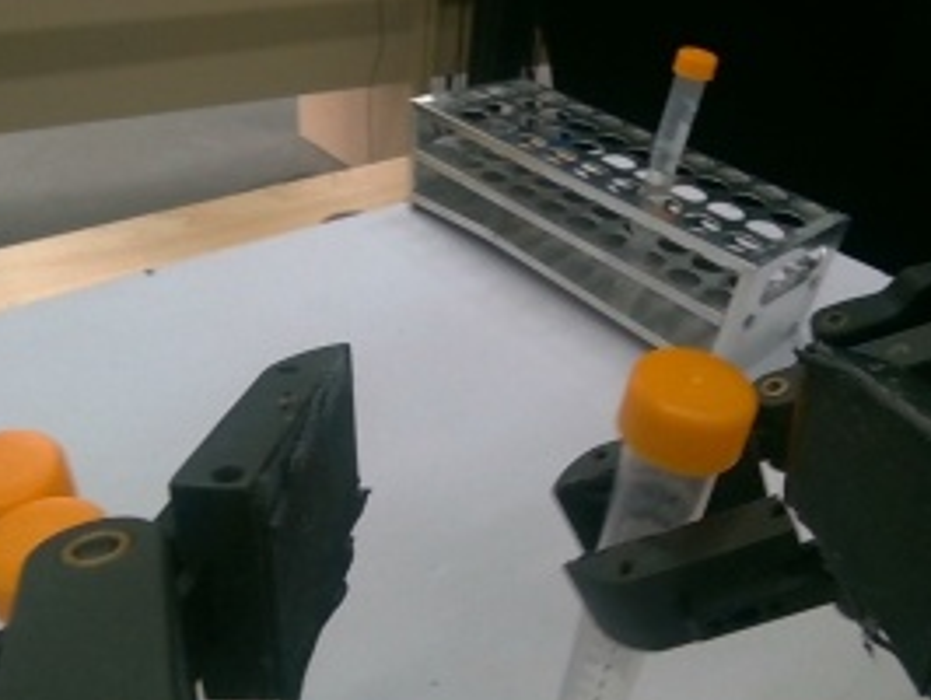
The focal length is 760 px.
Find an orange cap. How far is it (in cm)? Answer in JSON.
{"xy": [691, 404], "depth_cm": 11.9}
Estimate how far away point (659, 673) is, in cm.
25.7
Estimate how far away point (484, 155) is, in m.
0.46
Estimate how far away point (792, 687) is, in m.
0.26
